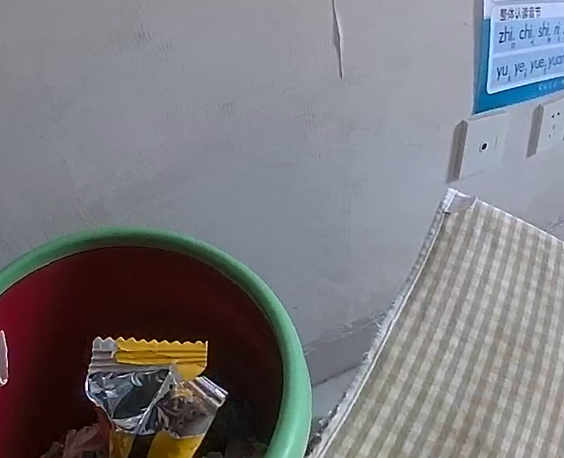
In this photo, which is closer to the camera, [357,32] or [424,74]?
[357,32]

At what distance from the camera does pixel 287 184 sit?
0.489m

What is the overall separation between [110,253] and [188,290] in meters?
0.059

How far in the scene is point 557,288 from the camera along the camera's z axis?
0.979ft

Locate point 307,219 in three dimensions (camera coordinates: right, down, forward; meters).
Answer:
(0.028, -0.010, 0.533)

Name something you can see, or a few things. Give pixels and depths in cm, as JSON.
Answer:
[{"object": "yellow wrapper", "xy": [154, 450], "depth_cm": 9.1}, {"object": "checked cloth", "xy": [542, 450], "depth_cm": 22.2}]

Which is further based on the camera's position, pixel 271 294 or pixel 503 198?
pixel 503 198

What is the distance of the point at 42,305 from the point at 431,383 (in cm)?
26.8

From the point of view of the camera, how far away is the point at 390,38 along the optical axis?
1.453 ft

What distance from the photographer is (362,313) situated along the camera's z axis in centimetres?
70.4

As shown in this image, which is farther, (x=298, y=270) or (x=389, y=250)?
(x=389, y=250)

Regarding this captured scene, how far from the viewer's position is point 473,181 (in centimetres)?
64.0

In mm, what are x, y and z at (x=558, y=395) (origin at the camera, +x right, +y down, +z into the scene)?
(170, 81, 243)

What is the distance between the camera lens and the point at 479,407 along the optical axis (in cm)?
24.2

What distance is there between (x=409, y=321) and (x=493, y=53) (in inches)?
15.76

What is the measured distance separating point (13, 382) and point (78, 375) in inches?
2.45

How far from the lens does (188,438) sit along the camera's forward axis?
92 millimetres

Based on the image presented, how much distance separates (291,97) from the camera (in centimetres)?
43.2
